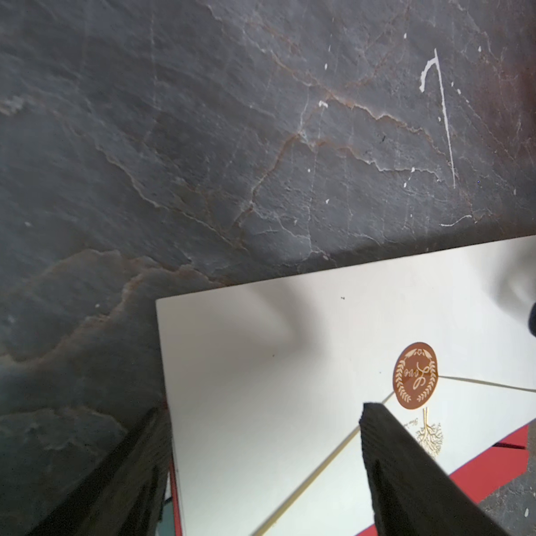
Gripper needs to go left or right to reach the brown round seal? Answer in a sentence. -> The answer is right.
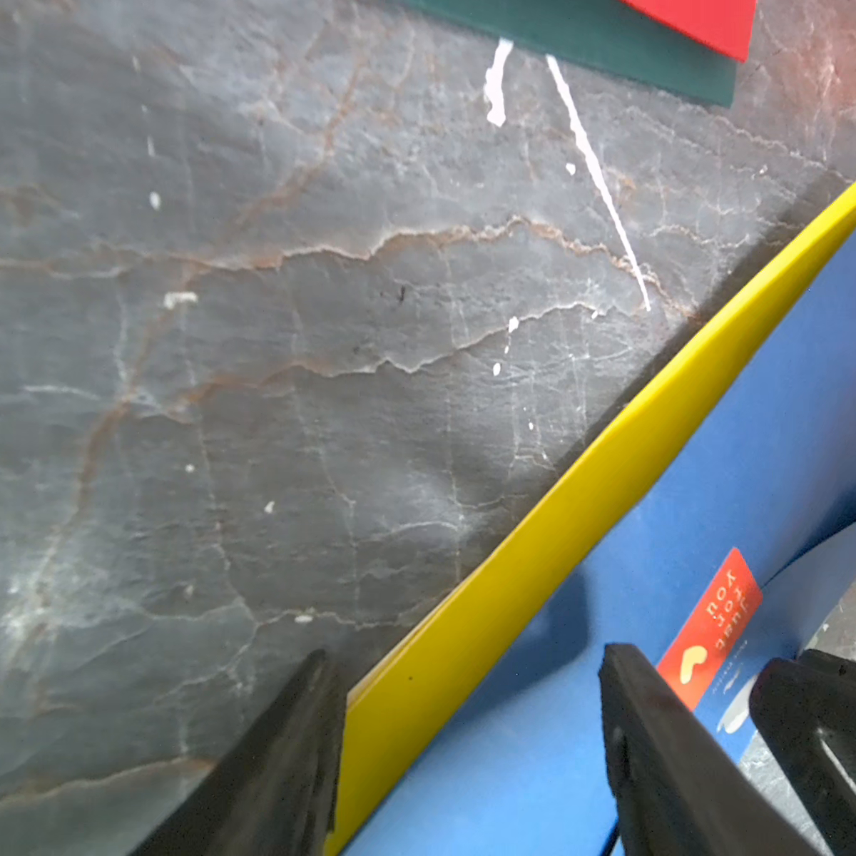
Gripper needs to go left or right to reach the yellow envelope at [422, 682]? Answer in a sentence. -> The answer is left.
